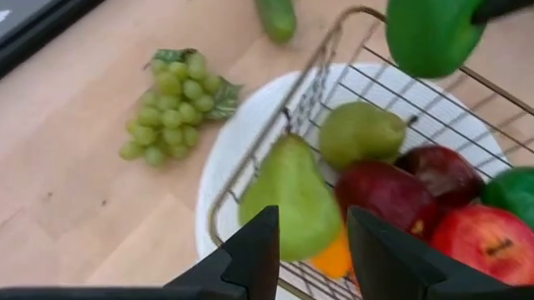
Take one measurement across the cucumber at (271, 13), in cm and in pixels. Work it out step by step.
Physical size ≈ 4.3 cm
Opposite edges: (258, 16), (294, 9)
Apparent size = √((294 − 258)² + (16 − 9)²) = 37 px
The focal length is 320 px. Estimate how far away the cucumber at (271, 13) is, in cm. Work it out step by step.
Depth = focal length × physical size ÷ apparent size = 320 × 4.3 ÷ 37 = 37.2 cm
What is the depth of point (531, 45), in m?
0.432
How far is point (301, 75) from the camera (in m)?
0.236
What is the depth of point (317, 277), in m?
0.318
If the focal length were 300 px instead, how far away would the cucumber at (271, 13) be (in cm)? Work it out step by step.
Depth = focal length × physical size ÷ apparent size = 300 × 4.3 ÷ 37 = 34.9 cm
